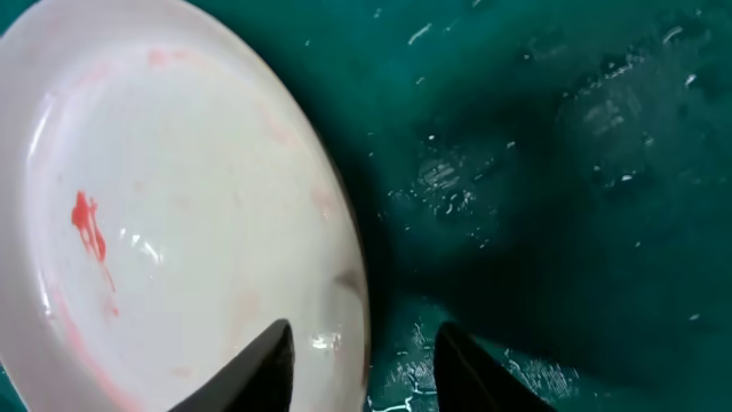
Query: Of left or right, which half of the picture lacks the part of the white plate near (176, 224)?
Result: Right.
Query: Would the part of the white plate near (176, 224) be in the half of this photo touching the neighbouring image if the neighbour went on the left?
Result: Yes.
